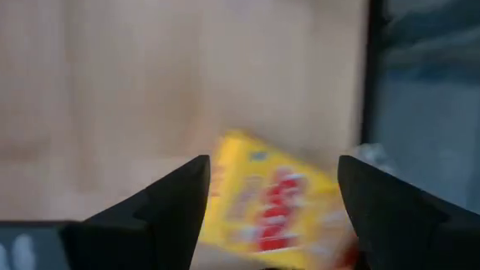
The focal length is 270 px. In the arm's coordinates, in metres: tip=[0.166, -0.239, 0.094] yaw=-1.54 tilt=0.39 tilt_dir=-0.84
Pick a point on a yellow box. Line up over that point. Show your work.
Yellow box: pixel (277, 221)
Spot straight below the gripper: (237, 140)
Offset right in the image ≈ 0.026 m
Offset up in the image ≈ -0.057 m
Image right, in the arm's axes = (cos(yaw), sin(yaw)) = (cos(-1.54), sin(-1.54)) = (0.031, -1.000)
Image up, in the arm's axes = (-sin(yaw), cos(yaw)) = (1.000, 0.031)
Move = offset right * image right + offset up * image up = 0.026 * (0.031, -1.000) + (-0.057) * (1.000, 0.031) = (-0.056, -0.028) m
Goal = tip + move = (0.166, -0.239) + (-0.056, -0.028) = (0.110, -0.267) m
Length of the move = sqrt((-0.056)^2 + (-0.028)^2) = 0.063 m
Lined up before moving (within 0.02 m)? 0.063 >= 0.02, so no
